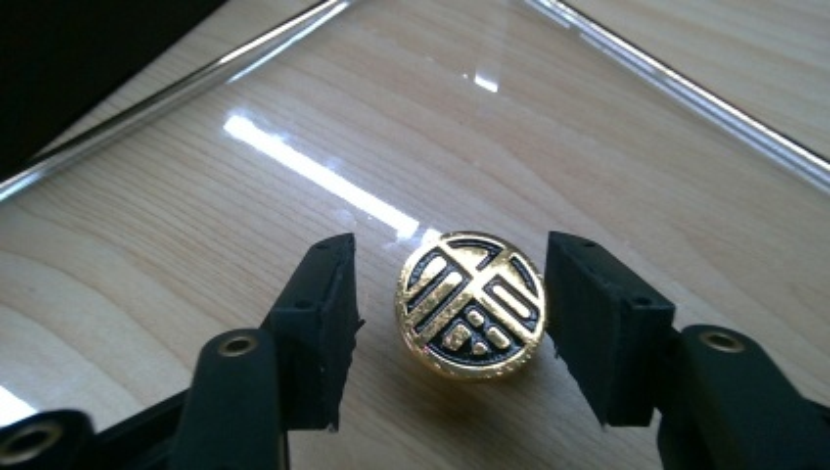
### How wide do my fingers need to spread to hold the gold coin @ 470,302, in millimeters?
31

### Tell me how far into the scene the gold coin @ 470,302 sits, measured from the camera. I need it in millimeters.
93

